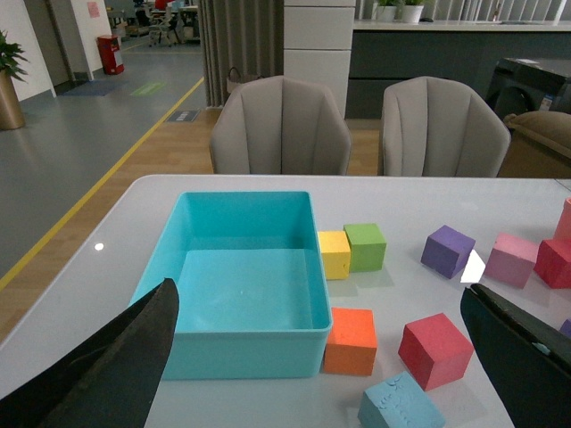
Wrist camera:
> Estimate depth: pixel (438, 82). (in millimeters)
It's roughly 1027 millimeters from the lens.
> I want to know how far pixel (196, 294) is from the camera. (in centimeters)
Roughly 57.3 centimeters from the viewpoint.
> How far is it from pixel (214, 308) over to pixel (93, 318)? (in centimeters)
Looks like 18.3 centimeters.
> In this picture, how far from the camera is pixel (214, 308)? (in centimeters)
It's roughly 54.7 centimeters from the lens.
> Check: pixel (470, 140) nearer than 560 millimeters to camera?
no
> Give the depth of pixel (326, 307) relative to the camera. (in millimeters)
I'd estimate 426 millimeters.
